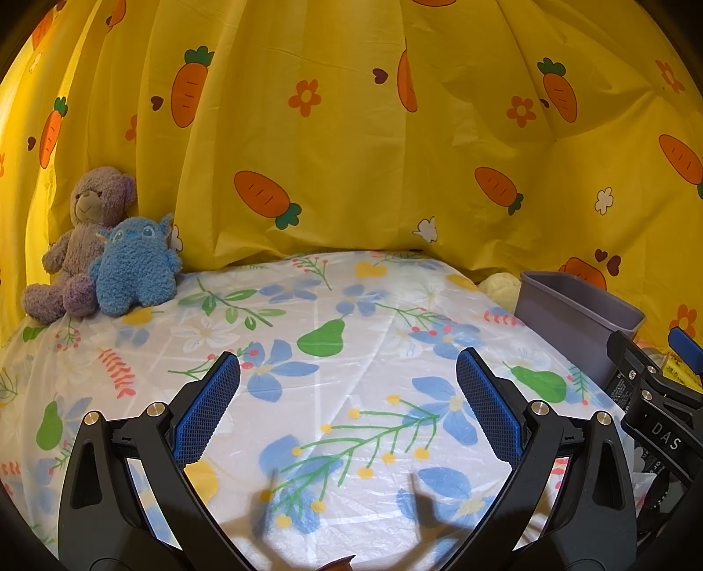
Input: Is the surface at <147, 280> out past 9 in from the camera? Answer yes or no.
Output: yes
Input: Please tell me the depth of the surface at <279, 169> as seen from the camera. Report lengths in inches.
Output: 20.1 in
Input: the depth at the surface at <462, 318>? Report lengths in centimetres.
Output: 38.9 cm
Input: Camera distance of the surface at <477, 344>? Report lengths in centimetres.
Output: 32.9 cm
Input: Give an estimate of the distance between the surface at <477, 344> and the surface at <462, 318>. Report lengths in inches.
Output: 2.6 in
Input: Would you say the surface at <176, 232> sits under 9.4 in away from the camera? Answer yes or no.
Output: no
